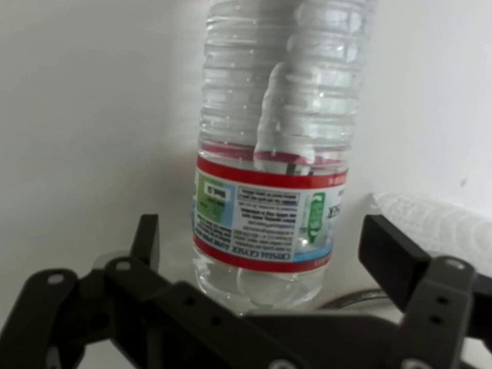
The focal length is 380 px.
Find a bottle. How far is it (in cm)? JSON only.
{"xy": [285, 45], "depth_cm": 12.6}
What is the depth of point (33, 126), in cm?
19.7
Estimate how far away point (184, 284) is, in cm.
9.9
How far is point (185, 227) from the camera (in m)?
0.211
